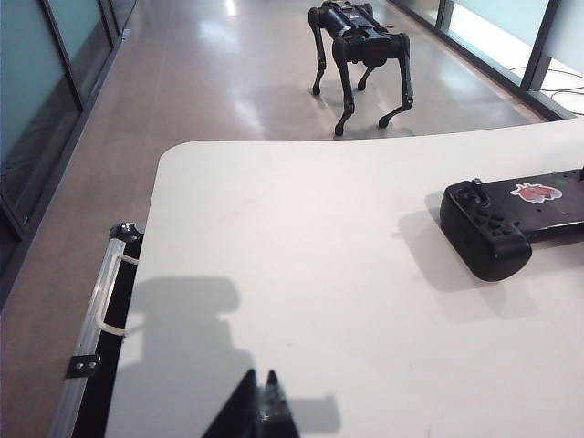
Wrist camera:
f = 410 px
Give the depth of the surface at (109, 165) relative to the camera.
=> It's 5.7 ft away.
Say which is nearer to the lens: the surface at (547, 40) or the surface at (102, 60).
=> Closer: the surface at (547, 40)
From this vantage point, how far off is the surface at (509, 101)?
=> Depth: 7.2 ft.
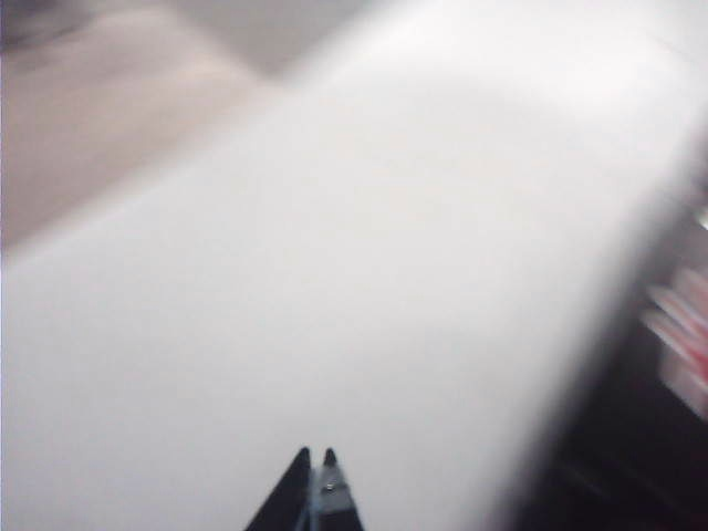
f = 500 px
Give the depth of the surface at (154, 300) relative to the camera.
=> It's 0.5 ft away.
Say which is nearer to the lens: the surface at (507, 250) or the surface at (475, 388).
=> Closer: the surface at (475, 388)
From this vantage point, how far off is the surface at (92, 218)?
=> Depth: 0.6 ft.
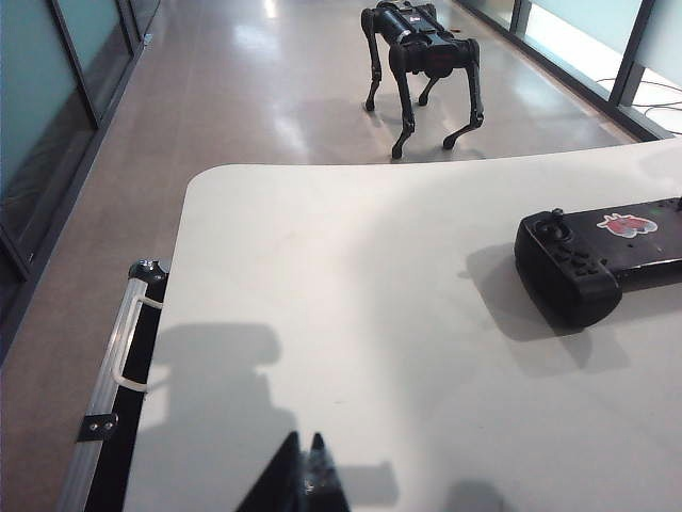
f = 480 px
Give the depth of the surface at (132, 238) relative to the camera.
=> It's 5.1 ft away.
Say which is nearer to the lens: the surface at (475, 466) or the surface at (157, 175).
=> Closer: the surface at (475, 466)
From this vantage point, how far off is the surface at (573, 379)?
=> Depth: 1.1 ft.
